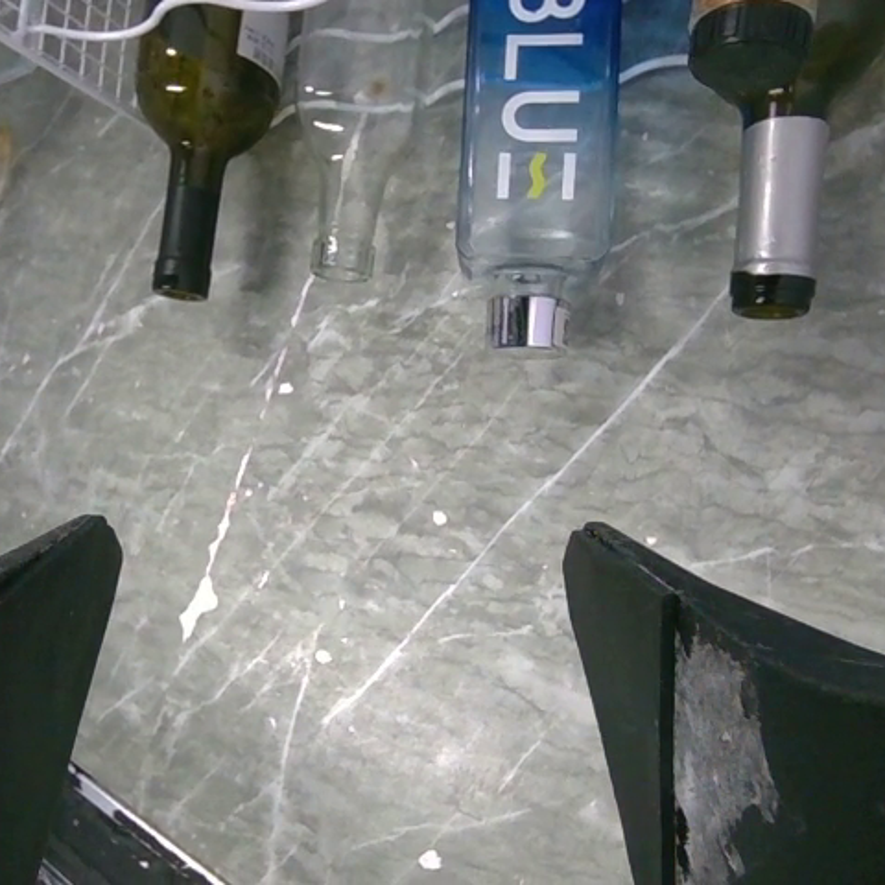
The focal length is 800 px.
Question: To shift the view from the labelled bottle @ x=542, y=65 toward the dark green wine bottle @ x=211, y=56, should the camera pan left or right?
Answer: left

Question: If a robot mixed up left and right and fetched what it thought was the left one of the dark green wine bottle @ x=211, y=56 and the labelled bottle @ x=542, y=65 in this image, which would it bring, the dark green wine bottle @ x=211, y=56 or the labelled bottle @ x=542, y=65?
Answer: the labelled bottle

